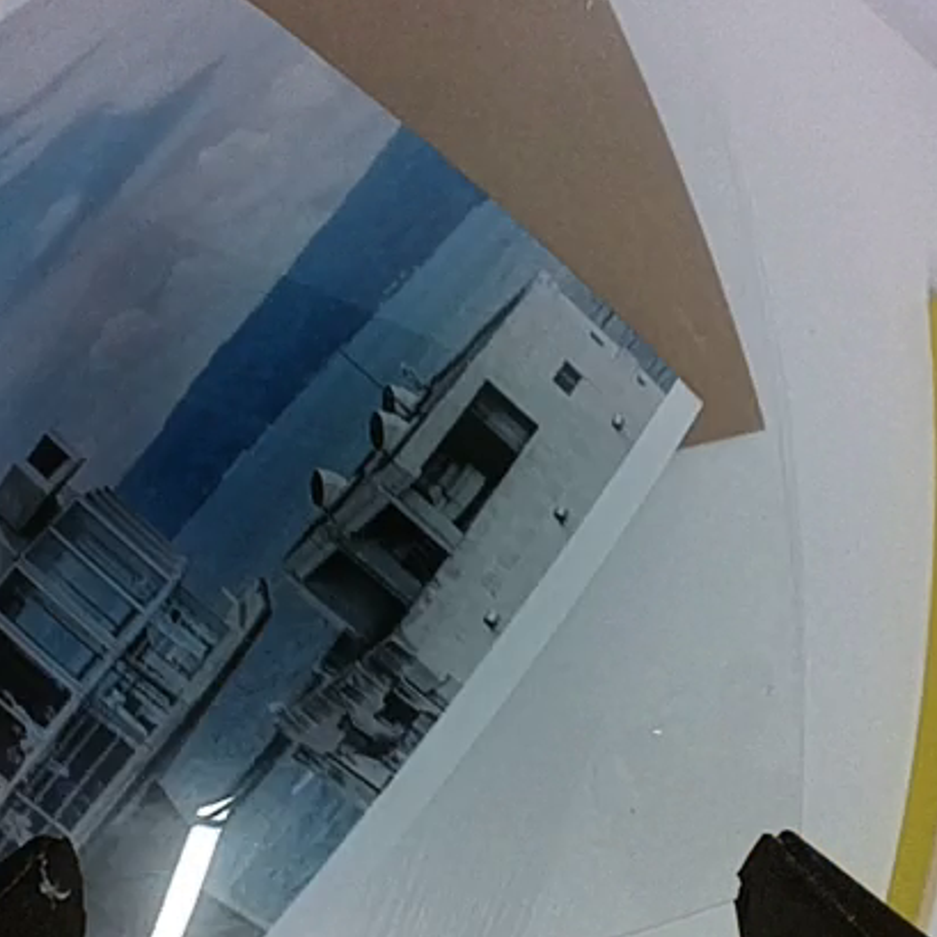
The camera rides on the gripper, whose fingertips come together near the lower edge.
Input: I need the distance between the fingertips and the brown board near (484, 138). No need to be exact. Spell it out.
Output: Twenty-five centimetres
